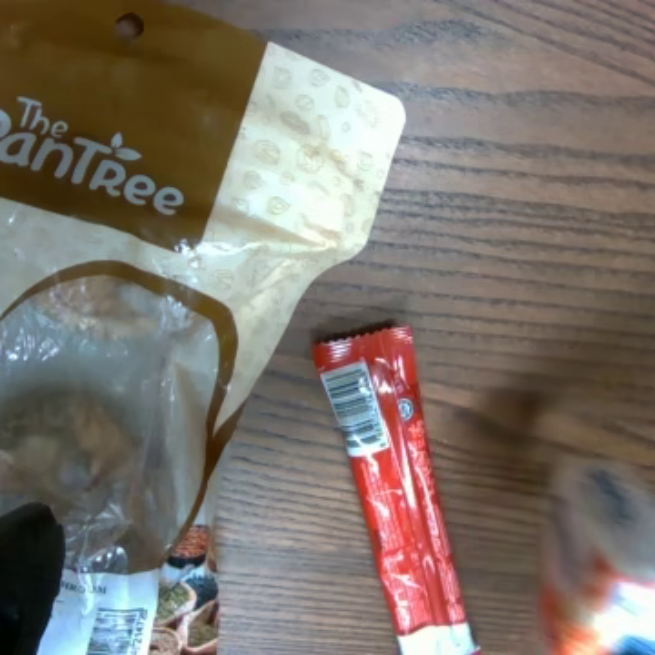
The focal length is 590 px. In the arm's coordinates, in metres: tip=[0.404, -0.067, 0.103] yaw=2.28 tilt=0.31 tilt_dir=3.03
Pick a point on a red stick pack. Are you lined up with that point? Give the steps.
Red stick pack: pixel (368, 370)
Going straight down, the gripper lands at: (285, 351)
Gap right in the picture ≈ 0.027 m
Gap up in the picture ≈ -0.005 m
Picture right, in the arm's axes = (cos(yaw), sin(yaw)) = (cos(2.28), sin(2.28)) = (-0.651, 0.759)
Picture up, in the arm's axes = (-sin(yaw), cos(yaw)) = (-0.759, -0.651)
Move = gap right × picture right + gap up × picture up = 0.027 × (-0.651, 0.759) + (-0.005) × (-0.759, -0.651) = (-0.014, 0.024) m
Target = tip + move = (0.404, -0.067) + (-0.014, 0.024) = (0.390, -0.043) m
Length of the move = √((-0.014)² + 0.024²) = 0.028 m
Lined up (within 0.02 m)? 0.028 ≥ 0.02, so no
